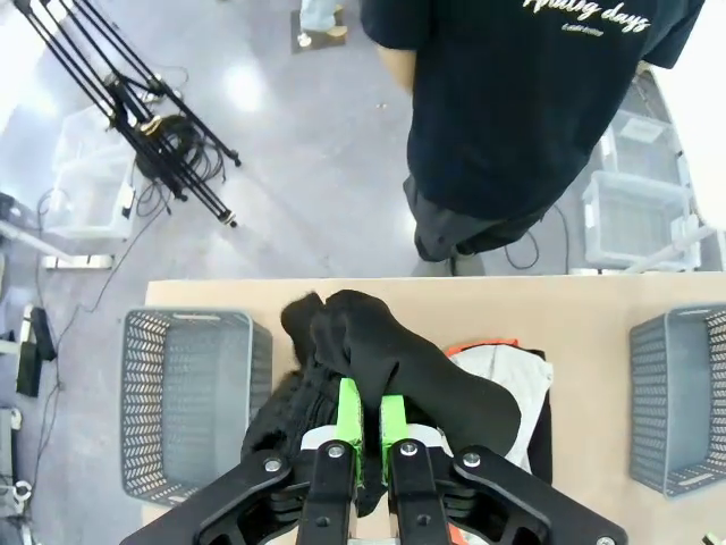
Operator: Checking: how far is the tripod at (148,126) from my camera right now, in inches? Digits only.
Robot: 41.2
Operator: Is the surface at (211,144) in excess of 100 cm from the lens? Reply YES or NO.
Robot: YES
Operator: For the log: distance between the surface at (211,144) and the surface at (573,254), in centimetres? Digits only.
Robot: 167.8
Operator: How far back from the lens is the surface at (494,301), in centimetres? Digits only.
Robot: 64.6
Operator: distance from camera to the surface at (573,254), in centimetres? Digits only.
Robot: 152.9
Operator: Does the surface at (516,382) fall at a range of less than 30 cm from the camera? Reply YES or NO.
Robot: NO
